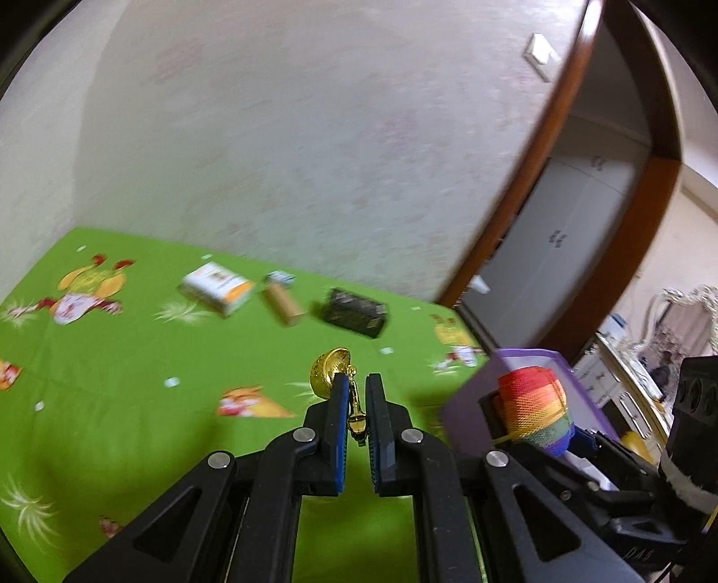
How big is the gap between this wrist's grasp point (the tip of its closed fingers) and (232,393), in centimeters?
17.3

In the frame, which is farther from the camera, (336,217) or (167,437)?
(336,217)

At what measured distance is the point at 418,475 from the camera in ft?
0.217

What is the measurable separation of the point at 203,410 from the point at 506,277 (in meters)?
2.362

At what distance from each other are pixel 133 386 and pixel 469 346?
56.4cm

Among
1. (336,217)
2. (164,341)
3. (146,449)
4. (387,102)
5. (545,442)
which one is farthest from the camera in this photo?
(336,217)

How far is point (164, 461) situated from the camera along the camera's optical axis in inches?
6.13

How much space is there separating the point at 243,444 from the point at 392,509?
0.499ft

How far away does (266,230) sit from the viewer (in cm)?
41.2

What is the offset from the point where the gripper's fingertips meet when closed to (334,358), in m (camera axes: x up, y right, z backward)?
(0.008, -0.011, -0.010)

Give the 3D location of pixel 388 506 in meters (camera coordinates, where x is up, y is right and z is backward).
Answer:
(-0.190, 0.031, -0.209)

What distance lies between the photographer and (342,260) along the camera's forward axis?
49.0cm

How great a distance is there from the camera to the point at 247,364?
0.278 metres

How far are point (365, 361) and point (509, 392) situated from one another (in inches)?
9.60

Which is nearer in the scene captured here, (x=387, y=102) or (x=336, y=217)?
(x=387, y=102)

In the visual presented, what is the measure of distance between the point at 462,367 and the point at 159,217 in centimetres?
57.2

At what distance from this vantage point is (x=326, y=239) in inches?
17.88

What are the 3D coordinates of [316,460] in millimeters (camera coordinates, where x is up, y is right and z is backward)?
(-45, -12, -72)

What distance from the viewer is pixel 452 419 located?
30.7 centimetres

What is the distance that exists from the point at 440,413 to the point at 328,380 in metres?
0.252

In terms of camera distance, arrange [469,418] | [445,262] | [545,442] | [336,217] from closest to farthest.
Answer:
1. [545,442]
2. [469,418]
3. [336,217]
4. [445,262]

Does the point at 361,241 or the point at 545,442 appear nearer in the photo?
the point at 545,442

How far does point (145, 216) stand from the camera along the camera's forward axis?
321 millimetres

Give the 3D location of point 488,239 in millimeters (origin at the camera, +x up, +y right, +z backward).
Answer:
(147, 285, -529)

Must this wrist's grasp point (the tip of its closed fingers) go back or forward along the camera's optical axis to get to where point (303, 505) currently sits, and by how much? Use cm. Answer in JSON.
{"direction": "forward", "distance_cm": 5.3}

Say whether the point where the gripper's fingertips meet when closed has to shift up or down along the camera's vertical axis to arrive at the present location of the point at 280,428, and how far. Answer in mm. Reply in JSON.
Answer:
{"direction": "down", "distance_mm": 81}

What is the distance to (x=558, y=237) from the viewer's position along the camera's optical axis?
1.640 meters
